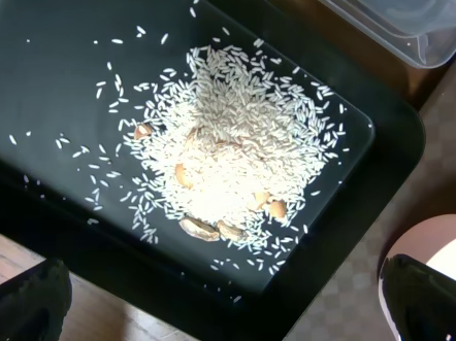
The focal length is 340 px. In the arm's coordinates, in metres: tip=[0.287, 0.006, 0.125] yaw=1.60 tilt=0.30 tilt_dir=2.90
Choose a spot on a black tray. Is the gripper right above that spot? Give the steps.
Black tray: at (14, 54)
Where the gripper would land: (207, 174)
Offset right in the picture ≈ -0.119 m
Offset up in the picture ≈ 0.076 m
Picture right, in the arm's axes = (cos(yaw), sin(yaw)) = (cos(1.60), sin(1.60)) = (-0.029, 1.000)
Picture up, in the arm's axes = (-sin(yaw), cos(yaw)) = (-1.000, -0.029)
Move = offset right × picture right + offset up × picture up = -0.119 × (-0.029, 1.000) + 0.076 × (-1.000, -0.029) = (-0.073, -0.121) m
Target = tip + move = (0.287, 0.006) + (-0.073, -0.121) = (0.214, -0.115) m
Length of the move = √((-0.073)² + (-0.121)²) = 0.141 m
Lined up (within 0.02 m)? 0.141 ≥ 0.02, so no
